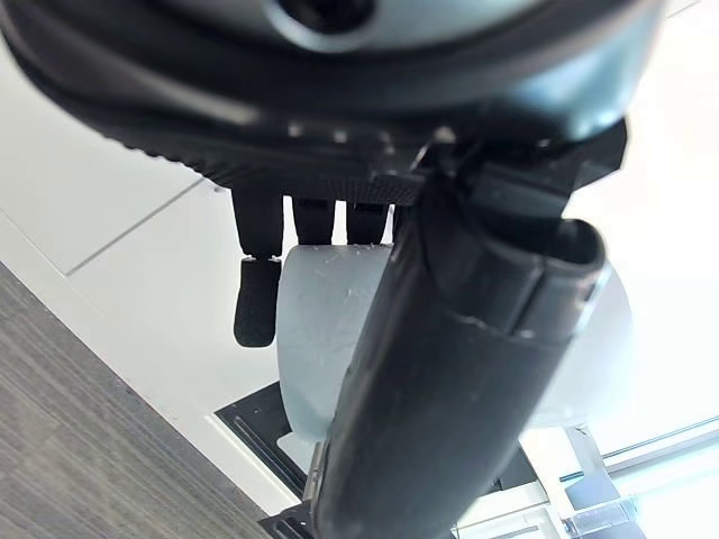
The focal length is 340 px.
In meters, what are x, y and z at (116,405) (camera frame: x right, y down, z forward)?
(-0.579, 0.273, 0.758)

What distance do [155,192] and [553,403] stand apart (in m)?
0.719

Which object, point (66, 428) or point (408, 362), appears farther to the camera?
point (66, 428)

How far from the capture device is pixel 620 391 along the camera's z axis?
99 mm

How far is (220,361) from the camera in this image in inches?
30.74

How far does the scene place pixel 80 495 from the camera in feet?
2.021

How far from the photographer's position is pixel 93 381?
0.742m

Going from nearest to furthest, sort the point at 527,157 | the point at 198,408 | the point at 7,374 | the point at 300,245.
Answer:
the point at 527,157 → the point at 300,245 → the point at 7,374 → the point at 198,408

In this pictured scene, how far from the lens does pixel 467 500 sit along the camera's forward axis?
0.210 feet

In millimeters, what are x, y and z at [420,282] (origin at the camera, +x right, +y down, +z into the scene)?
(7, 0, 51)

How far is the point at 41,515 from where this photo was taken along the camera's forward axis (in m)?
0.554

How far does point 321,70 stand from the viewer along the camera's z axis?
0.045 metres

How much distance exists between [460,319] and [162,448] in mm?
988

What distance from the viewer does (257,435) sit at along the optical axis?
34.96 inches

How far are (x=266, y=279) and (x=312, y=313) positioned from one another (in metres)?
0.042

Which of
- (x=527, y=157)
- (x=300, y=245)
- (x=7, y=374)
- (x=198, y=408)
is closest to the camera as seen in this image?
(x=527, y=157)

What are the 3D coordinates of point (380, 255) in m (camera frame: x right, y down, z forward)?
(0.001, -0.009, 0.112)

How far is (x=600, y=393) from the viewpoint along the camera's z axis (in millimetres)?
100

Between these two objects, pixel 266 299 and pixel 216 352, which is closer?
pixel 266 299

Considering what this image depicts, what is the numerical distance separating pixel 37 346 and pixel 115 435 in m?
0.238

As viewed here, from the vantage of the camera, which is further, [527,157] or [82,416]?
[82,416]

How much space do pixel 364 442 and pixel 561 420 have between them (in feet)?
0.247

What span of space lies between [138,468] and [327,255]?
0.893 metres
